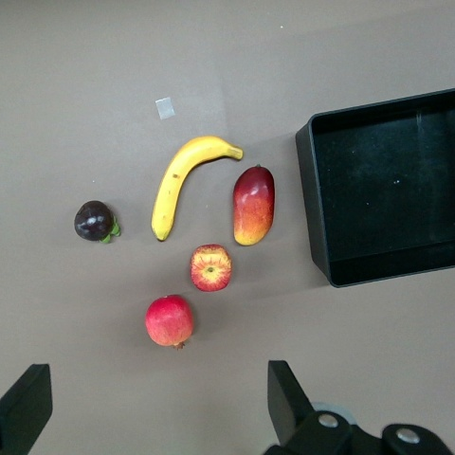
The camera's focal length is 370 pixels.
The pomegranate at (170, 320) to the box at (400, 185), how far in cm? Round it. -> Approx. 43 centimeters.
Tell me the width of the pomegranate in the real world. I need it in cm. Round it. -> Approx. 8 centimeters.
